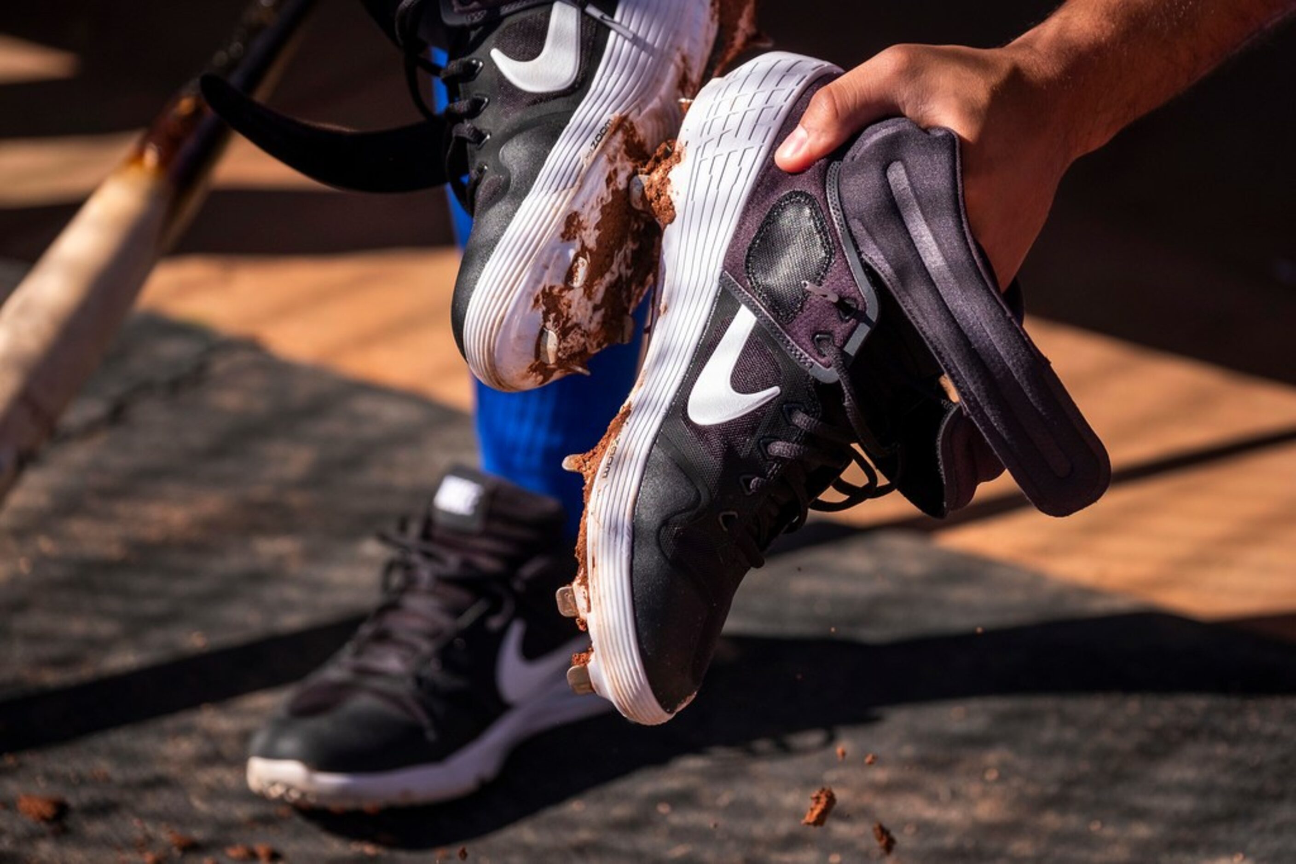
How far away from the viewer does the white midsole near x=687, y=301 sit? (in inches)
37.4in
Depth to the red clay mud clump near x=602, y=266, please. (in inches)
38.5in
Sanity check: how long is the white midsole near x=687, y=301 really? (in inches)
11.1in
